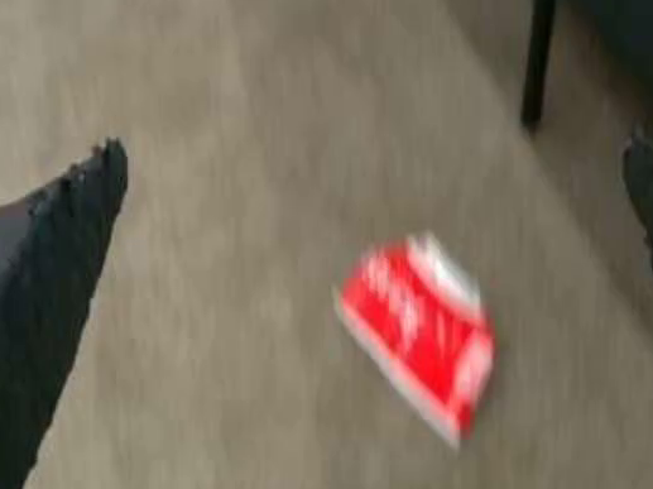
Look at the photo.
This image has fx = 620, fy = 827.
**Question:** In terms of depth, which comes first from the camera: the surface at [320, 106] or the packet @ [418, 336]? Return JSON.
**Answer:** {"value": "packet @ [418, 336]"}

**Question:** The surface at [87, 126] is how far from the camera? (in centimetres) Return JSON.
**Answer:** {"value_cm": 85.8}

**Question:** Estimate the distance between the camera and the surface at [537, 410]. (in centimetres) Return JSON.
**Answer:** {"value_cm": 59.1}

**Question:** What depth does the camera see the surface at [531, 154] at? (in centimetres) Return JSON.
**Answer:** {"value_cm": 75.3}

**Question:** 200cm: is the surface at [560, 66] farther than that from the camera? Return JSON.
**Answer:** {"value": false}

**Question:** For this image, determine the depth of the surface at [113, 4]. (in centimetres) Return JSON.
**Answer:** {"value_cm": 101.9}

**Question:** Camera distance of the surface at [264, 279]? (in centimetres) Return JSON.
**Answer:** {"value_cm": 69.6}

